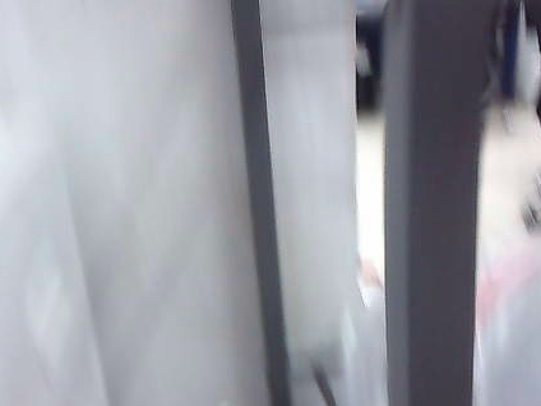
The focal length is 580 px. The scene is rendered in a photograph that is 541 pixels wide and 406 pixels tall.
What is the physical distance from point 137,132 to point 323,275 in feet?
0.69

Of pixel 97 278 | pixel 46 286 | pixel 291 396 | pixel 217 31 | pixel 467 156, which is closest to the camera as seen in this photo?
pixel 467 156

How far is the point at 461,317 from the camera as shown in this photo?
16.6 centimetres

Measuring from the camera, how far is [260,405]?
56.4 centimetres

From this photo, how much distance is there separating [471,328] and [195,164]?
34.6 centimetres

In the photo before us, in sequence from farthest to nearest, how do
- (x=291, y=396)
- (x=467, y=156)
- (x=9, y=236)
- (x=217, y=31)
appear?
1. (x=291, y=396)
2. (x=217, y=31)
3. (x=9, y=236)
4. (x=467, y=156)

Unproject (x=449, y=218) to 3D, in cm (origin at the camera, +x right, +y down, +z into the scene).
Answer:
(4.7, 0.4, 15.4)

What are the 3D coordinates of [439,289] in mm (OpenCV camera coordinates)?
(46, 24, 162)

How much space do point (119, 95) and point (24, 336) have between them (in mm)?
229

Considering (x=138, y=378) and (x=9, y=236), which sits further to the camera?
(x=138, y=378)

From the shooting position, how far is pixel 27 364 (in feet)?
0.93

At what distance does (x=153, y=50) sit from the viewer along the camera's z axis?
44.7 cm

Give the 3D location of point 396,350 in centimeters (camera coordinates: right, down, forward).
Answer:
(3.7, 4.3, 17.3)

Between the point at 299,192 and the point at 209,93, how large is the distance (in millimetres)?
115

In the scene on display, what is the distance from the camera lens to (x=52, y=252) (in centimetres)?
36.6

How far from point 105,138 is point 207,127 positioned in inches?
3.28

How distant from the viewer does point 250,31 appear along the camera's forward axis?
1.413 feet

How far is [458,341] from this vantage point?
16.8 centimetres

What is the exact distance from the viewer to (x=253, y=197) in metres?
0.47

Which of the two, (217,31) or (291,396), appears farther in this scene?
(291,396)

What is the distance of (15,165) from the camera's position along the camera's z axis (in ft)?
1.10

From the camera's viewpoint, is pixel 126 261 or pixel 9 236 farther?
pixel 126 261

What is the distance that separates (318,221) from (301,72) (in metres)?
0.13
